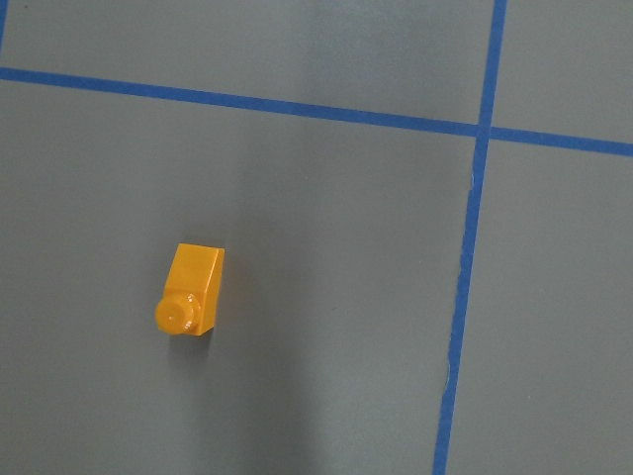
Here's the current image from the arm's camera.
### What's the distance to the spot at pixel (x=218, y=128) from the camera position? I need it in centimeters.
36.7 cm

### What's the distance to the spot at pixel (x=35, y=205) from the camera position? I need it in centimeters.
36.9 cm

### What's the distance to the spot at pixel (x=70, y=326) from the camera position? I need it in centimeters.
36.6 cm

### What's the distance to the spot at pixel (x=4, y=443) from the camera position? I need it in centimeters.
36.5 cm

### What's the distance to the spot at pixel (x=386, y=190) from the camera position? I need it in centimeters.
36.3 cm

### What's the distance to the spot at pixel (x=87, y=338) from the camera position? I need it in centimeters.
36.5 cm

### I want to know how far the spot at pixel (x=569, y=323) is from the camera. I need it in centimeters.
35.7 cm

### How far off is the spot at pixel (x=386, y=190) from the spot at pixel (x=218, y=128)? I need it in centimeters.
14.4 cm

